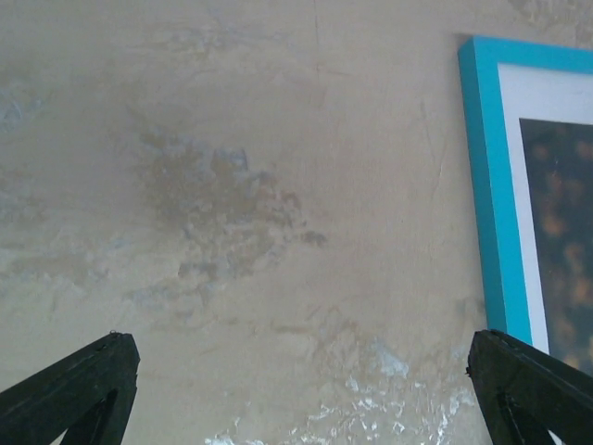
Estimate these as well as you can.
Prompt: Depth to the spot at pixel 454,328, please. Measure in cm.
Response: 26.3

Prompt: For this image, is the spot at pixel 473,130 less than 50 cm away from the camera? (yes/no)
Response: Yes.

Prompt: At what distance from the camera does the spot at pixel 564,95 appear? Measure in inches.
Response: 12.2

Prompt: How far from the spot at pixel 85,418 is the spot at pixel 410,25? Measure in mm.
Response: 341

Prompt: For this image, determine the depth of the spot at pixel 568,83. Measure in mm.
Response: 312

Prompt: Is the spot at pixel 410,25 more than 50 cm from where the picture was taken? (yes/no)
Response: No.

